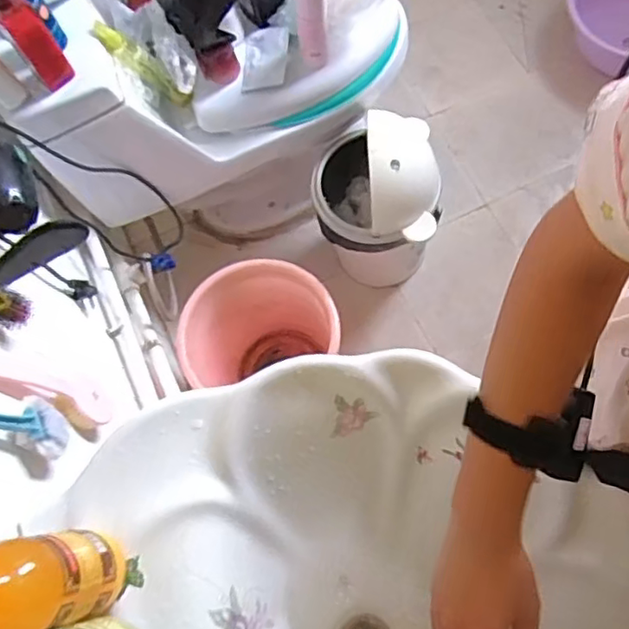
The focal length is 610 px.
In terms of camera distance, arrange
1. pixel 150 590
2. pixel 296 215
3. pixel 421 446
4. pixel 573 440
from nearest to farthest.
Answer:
pixel 573 440 → pixel 150 590 → pixel 421 446 → pixel 296 215

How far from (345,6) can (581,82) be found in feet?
2.918

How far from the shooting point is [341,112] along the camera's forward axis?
1268 mm

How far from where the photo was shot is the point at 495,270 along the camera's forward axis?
148.3 cm

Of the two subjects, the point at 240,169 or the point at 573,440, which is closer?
the point at 573,440

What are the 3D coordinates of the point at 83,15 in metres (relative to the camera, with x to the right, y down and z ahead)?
(-0.346, -0.457, 1.027)

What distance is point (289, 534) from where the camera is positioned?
65.0 cm

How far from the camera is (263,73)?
1137mm

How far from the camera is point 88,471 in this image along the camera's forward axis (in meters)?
0.560

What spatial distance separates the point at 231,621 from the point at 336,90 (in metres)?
1.000

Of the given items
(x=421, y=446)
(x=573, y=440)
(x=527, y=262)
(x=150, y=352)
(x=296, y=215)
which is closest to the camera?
(x=527, y=262)

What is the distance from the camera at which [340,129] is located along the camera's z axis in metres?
1.306

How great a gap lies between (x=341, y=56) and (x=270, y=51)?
13.3 centimetres

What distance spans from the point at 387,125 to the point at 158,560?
92.6 centimetres

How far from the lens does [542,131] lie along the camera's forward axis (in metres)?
1.667

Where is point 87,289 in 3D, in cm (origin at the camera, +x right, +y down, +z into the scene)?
(-35.8, -3.7, 104.5)

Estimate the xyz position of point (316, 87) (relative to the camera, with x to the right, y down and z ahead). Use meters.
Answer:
(0.011, -0.433, 1.214)

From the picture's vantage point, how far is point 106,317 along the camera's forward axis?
43.94 inches

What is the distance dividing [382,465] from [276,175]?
1.080 metres

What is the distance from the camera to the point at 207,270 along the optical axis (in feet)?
5.637

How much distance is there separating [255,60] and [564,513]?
3.204 feet

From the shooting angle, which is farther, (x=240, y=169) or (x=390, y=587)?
(x=240, y=169)
